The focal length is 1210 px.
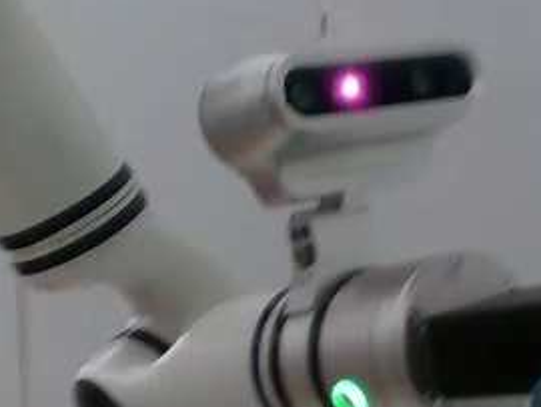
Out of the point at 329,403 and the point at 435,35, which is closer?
the point at 329,403

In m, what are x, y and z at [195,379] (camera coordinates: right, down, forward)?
(-0.028, 0.066, 0.455)

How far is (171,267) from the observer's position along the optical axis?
0.484 meters

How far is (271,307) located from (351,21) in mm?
1024

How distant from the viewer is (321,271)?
428 mm

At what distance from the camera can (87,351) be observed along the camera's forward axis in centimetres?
148.6

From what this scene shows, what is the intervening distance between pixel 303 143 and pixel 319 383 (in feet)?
0.283

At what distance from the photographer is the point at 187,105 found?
1437 mm

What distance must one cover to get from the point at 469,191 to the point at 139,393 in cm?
99.0

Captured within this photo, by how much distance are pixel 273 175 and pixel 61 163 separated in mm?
78

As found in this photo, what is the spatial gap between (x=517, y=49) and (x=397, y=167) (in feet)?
3.250

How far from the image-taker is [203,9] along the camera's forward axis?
1428mm

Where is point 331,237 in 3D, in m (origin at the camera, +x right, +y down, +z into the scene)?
(0.022, 0.012, 0.445)

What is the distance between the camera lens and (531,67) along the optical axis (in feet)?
4.625

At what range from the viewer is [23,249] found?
1.518 feet

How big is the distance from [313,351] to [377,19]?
41.51 inches

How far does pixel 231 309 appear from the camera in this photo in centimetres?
45.5

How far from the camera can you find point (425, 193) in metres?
1.427

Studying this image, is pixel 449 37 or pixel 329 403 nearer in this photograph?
pixel 329 403

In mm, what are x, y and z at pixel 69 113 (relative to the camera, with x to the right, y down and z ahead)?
(-72, -32, 458)
